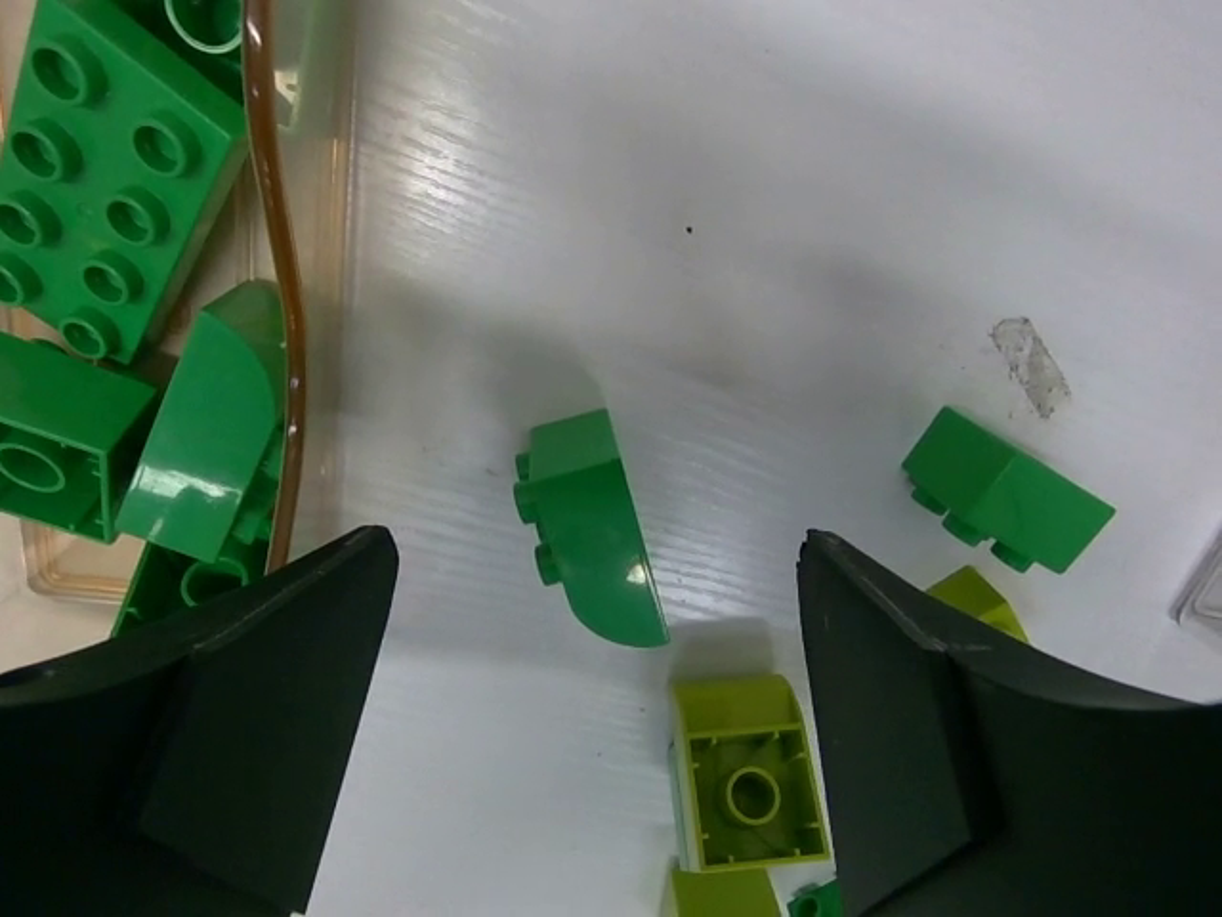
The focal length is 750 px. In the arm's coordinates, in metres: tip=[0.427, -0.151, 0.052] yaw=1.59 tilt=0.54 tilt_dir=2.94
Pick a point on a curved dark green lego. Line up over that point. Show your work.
Curved dark green lego: at (589, 526)
Going straight down, the gripper lands at: (577, 535)
Error right in the image ≈ 0.003 m
Error up in the image ≈ 0.002 m
Image right, in the arm's axes = (cos(yaw), sin(yaw)) = (cos(1.59), sin(1.59)) = (-0.019, 1.000)
Image up, in the arm's axes = (-sin(yaw), cos(yaw)) = (-1.000, -0.019)
Move = error right × image right + error up × image up = 0.003 × (-0.019, 1.000) + 0.002 × (-1.000, -0.019) = (-0.002, 0.003) m
New position = tip + move = (0.427, -0.151) + (-0.002, 0.003) = (0.425, -0.148) m
Length of the move = √((-0.002)² + 0.003²) = 0.004 m
Lined up to begin with (within 0.02 m)? 0.004 < 0.02, so yes
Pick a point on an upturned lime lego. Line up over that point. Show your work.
Upturned lime lego: at (749, 774)
Going straight down, the gripper lands at: (577, 535)
Error right in the image ≈ 0.043 m
Error up in the image ≈ -0.069 m
Image right, in the arm's axes = (cos(yaw), sin(yaw)) = (cos(1.59), sin(1.59)) = (-0.019, 1.000)
Image up, in the arm's axes = (-sin(yaw), cos(yaw)) = (-1.000, -0.019)
Move = error right × image right + error up × image up = 0.043 × (-0.019, 1.000) + (-0.069) × (-1.000, -0.019) = (0.068, 0.044) m
New position = tip + move = (0.427, -0.151) + (0.068, 0.044) = (0.495, -0.107) m
Length of the move = √(0.068² + 0.044²) = 0.081 m
Lined up to begin with (within 0.02 m)? 0.081 ≥ 0.02, so no
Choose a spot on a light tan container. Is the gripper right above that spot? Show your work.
Light tan container: at (291, 325)
Going straight down, the gripper lands at: (577, 535)
Error right in the image ≈ -0.047 m
Error up in the image ≈ 0.047 m
Image right, in the arm's axes = (cos(yaw), sin(yaw)) = (cos(1.59), sin(1.59)) = (-0.019, 1.000)
Image up, in the arm's axes = (-sin(yaw), cos(yaw)) = (-1.000, -0.019)
Move = error right × image right + error up × image up = -0.047 × (-0.019, 1.000) + 0.047 × (-1.000, -0.019) = (-0.046, -0.048) m
New position = tip + move = (0.427, -0.151) + (-0.046, -0.048) = (0.381, -0.199) m
Length of the move = √((-0.046)² + (-0.048)²) = 0.066 m
Lined up (within 0.02 m)? 0.066 ≥ 0.02, so no
